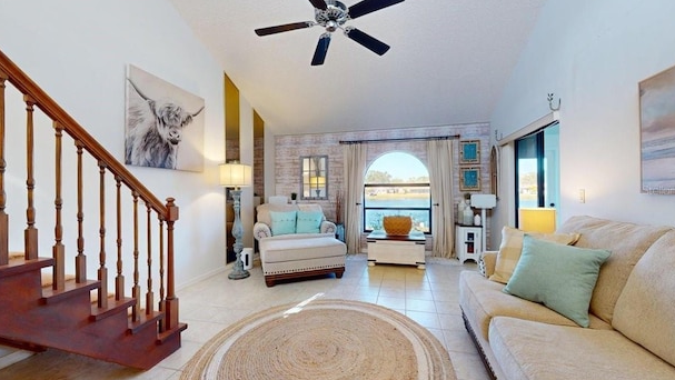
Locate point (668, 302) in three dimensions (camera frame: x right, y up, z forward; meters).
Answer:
(1.39, -0.47, 1.13)

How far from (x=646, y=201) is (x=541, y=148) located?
2.15 m

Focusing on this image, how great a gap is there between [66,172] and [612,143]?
4.18 meters

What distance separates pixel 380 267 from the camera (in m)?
4.17

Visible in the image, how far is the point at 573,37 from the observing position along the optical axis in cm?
241

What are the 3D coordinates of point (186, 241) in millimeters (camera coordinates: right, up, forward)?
(-1819, -622, 3378)

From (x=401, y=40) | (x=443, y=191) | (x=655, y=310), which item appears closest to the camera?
(x=655, y=310)

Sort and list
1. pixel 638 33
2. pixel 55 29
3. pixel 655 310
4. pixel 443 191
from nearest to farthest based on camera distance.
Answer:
pixel 655 310 → pixel 638 33 → pixel 55 29 → pixel 443 191

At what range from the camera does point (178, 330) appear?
81.0 inches

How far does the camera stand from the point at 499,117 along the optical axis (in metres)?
4.16

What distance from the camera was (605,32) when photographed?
2.02m

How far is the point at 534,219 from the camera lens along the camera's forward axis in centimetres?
256

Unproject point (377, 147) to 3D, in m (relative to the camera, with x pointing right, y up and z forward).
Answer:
(0.75, 0.80, 5.14)

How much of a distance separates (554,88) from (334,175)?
3.51m

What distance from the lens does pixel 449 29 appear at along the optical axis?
126 inches

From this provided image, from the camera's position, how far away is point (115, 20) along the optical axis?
2628 mm

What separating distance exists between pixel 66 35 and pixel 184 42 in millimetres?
1276

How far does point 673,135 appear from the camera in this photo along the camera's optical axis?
59.7 inches

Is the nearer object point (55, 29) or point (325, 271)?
point (55, 29)

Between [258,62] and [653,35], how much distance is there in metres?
3.82

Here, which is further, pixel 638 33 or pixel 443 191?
pixel 443 191

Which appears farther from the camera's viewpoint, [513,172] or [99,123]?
[513,172]

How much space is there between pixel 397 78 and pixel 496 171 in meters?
2.18
